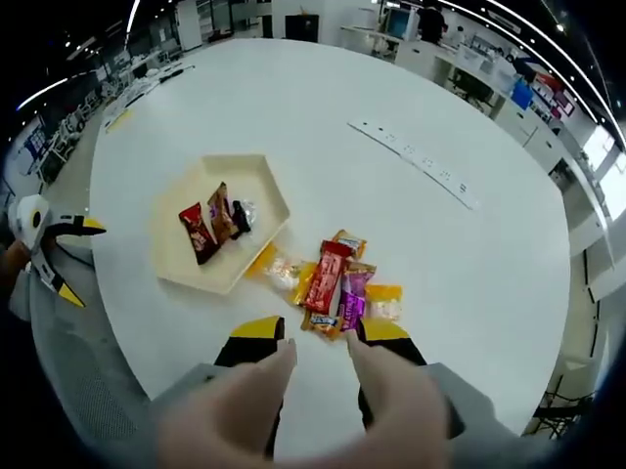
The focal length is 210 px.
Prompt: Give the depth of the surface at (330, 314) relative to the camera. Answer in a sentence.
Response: From the lens, the surface at (330, 314) is about 21.3 cm away.

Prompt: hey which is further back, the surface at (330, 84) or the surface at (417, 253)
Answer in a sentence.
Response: Comparing the surface at (330, 84) with the surface at (417, 253), the object at greater depth is the surface at (330, 84).

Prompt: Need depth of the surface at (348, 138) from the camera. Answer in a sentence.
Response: The z-distance from the camera to the surface at (348, 138) is 35.2 cm.

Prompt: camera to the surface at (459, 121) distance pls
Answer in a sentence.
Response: The z-distance from the camera to the surface at (459, 121) is 44.4 cm.

